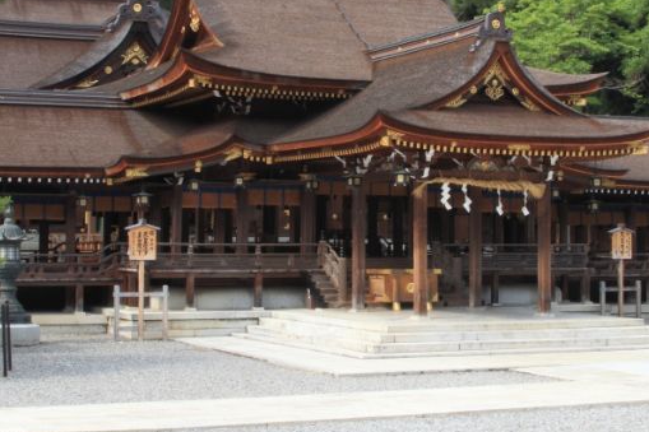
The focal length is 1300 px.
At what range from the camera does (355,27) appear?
31.7m

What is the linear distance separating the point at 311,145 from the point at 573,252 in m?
7.57

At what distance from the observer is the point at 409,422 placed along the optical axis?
14.0 m

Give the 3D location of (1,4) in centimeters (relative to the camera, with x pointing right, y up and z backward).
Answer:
(-1057, 695, -4249)

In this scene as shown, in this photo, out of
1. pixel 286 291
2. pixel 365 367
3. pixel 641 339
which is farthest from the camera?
pixel 286 291

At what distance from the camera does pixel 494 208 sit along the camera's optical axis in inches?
1084

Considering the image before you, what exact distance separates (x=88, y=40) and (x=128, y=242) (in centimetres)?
1517

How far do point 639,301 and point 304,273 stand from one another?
7.98 meters

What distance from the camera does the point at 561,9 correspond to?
45176 millimetres

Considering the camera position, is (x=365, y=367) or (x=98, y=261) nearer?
(x=365, y=367)

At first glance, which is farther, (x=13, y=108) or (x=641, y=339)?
(x=13, y=108)

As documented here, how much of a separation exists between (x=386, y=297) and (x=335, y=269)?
140 cm

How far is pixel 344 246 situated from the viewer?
28.8 meters

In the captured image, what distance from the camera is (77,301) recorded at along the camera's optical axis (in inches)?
1050

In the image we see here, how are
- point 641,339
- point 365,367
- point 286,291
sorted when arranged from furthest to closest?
1. point 286,291
2. point 641,339
3. point 365,367

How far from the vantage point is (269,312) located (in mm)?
25902

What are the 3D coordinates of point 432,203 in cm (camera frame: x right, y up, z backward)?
(241, 29, -2873)

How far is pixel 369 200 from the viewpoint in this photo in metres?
29.2

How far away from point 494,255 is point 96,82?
13.0 meters

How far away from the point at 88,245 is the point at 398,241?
22.5 feet

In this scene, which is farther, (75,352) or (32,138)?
(32,138)

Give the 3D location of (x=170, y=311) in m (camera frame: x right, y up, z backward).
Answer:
(-3.04, -1.88, -25.81)

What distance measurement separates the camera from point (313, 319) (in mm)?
23861
